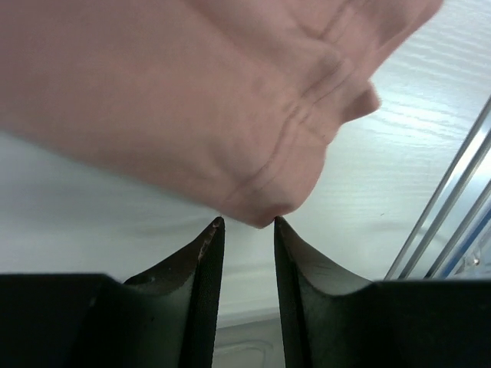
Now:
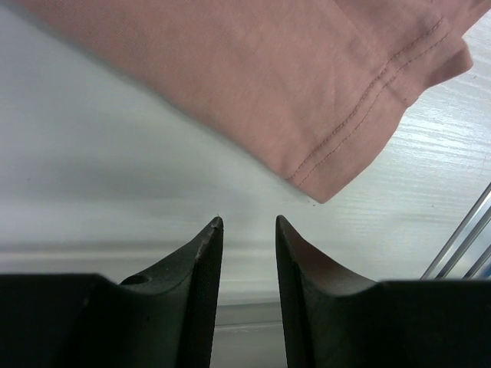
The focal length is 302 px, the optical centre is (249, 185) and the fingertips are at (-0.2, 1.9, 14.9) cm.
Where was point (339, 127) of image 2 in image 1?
[262, 164]
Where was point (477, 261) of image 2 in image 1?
[436, 261]
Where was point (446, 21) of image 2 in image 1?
[349, 60]
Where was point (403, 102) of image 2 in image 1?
[322, 138]
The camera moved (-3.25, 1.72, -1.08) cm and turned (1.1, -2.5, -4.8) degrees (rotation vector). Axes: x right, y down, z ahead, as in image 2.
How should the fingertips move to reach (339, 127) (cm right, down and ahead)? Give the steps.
Match in image 1: (262, 164)
Lens distortion: small
With the camera's turn undone = (262, 164) rotated by (-1.1, 2.5, 4.8) degrees = (277, 171)
Shift in x = 277 − 339 = -62 px
Pixels from centre = 277 − 249 = 28 px
Depth = (focal length × move right − pixels from centre × move ahead) / shift = (302 × (-3.25) − 28 × (-1.08)) / (-62) = (-981.5 − (-30.24)) / (-62) = -951.26 / (-62) = 15.3 cm
Right of the camera = (x − centre x) × depth / focal length = (339 − 249) × 15.3 / 302 = 4.6 cm
Down from the camera = (y − centre y) × depth / focal length = (127 − 185) × 15.3 / 302 = -2.9 cm
From the fingertips = (right, down, depth) − fingertips = (4.6, -2.9, 15.3) − (-0.2, 1.9, 14.9) = (4.8, -4.8, 0.4) cm
Would closing now pinch that exact spot? no
